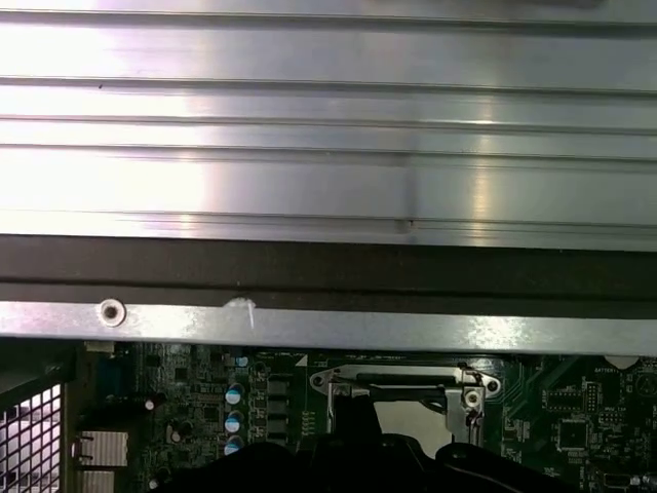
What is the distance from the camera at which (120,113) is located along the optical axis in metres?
0.238

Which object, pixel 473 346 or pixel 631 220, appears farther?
pixel 631 220

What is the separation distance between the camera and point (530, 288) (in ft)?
0.227

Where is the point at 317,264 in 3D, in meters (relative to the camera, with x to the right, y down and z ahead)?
(-0.002, 0.002, 0.069)

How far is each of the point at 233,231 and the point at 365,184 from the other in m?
0.083

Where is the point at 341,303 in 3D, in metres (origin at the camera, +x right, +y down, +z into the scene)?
(0.002, 0.009, 0.070)

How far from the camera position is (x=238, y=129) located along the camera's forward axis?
0.238 meters

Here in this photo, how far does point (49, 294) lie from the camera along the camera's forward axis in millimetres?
71

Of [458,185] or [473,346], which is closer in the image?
[473,346]

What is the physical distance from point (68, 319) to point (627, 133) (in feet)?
0.942

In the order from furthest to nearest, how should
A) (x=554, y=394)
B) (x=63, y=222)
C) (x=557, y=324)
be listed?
(x=63, y=222) → (x=554, y=394) → (x=557, y=324)

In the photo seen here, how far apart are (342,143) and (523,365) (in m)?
0.160

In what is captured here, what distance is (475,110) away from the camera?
23.7cm

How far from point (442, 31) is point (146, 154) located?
0.620 feet

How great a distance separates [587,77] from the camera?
235 mm

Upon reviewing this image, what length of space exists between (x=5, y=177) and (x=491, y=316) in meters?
0.284

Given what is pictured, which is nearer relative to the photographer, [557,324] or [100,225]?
[557,324]

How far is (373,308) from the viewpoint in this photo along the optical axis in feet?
0.230

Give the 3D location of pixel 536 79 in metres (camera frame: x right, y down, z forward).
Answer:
(0.122, -0.101, 0.236)

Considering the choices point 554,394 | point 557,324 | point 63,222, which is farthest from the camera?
point 63,222

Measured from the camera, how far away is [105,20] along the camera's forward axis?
235mm

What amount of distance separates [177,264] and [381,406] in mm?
170

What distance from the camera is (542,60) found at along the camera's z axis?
0.236 metres
